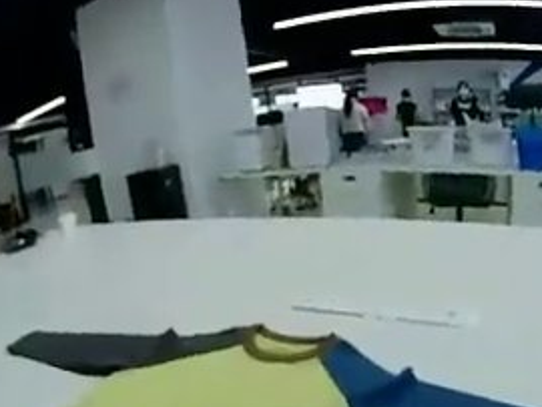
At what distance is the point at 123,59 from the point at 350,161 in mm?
1988

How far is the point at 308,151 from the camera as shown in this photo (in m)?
2.756

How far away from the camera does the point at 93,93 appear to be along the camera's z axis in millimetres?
3458

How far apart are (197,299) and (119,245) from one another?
26.27 inches

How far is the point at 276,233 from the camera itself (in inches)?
46.17

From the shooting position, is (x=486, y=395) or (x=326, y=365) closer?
(x=486, y=395)

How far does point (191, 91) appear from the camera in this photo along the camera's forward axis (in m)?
3.189

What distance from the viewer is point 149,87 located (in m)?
3.154

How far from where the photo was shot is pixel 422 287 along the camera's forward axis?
69.3cm

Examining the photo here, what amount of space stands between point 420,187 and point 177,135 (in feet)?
6.305

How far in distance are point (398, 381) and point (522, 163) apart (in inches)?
89.33

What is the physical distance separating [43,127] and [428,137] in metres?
5.563

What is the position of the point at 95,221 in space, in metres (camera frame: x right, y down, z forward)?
(-1.681, 0.115, 3.863)

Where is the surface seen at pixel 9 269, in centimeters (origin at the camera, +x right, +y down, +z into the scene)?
(-91.7, 18.3, 127.9)

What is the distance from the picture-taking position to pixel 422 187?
328.7cm

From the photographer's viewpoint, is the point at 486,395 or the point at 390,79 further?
the point at 390,79

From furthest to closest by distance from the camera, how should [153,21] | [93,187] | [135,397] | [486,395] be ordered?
[93,187]
[153,21]
[135,397]
[486,395]

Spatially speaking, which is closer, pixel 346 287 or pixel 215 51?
pixel 346 287

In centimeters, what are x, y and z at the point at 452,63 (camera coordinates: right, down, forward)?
(274.7, -232.1, 596.6)

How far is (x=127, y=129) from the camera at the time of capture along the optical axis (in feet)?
10.967

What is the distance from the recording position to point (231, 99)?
361.7cm

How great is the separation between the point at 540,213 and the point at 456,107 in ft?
13.016

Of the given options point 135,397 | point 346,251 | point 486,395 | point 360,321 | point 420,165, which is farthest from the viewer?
point 420,165
